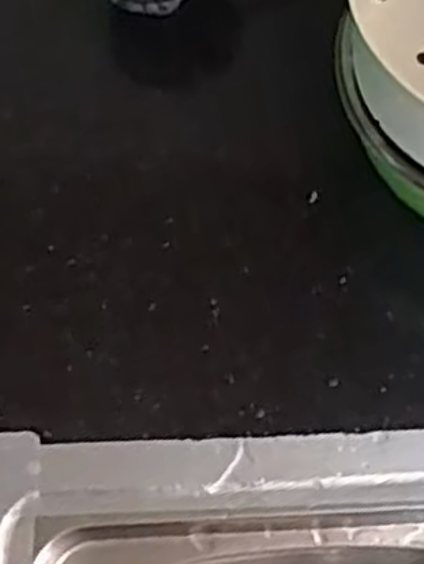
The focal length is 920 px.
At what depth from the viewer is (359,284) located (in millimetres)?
619

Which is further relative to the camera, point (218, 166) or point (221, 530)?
point (218, 166)

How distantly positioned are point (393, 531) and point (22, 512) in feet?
0.764

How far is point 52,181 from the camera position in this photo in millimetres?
674

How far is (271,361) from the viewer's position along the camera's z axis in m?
0.604

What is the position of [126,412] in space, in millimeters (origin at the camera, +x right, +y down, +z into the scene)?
(-55, 85, 603)

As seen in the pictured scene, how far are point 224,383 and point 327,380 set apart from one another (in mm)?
67

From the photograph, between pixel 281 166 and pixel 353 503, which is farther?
pixel 281 166

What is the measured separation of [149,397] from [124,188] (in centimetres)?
15.4

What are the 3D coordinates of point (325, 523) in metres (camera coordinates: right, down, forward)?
(0.071, 0.152, 0.569)

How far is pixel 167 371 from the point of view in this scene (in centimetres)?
61.0

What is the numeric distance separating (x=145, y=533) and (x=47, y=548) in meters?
0.060

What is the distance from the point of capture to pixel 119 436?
598mm

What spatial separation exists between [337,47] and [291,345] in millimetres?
195

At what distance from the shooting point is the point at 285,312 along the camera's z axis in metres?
0.616

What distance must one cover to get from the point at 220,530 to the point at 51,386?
14.6cm

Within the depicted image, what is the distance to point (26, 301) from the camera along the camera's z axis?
642 millimetres

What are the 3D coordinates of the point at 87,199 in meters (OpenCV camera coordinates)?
(-0.086, -0.057, 0.668)

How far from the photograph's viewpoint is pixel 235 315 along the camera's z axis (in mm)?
618

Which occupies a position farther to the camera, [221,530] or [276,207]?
[276,207]

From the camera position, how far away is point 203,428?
1.939 feet
